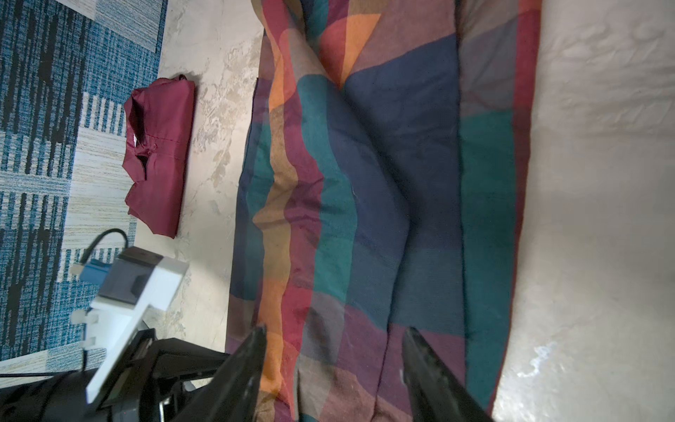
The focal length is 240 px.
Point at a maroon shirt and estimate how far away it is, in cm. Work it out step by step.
Position in the image: (161, 153)
Opposite edges: (144, 222), (163, 78)
Size in the image = √((163 - 144)² + (222 - 78)²) = 145 px
True size ≈ 25.3 cm
Distance = focal length × true size / size in the image = 240 × 25.3 / 145 = 41.9 cm
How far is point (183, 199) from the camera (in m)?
0.416
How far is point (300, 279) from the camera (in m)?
0.227
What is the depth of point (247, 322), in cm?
27.3
